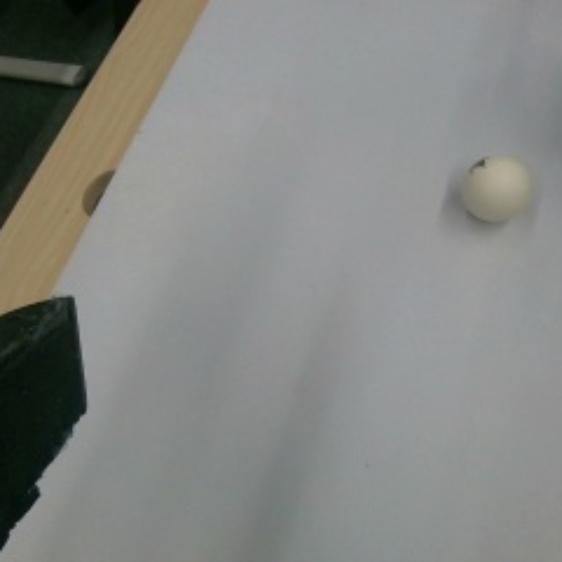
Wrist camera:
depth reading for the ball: 11.7 inches.
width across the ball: 1.7 inches.
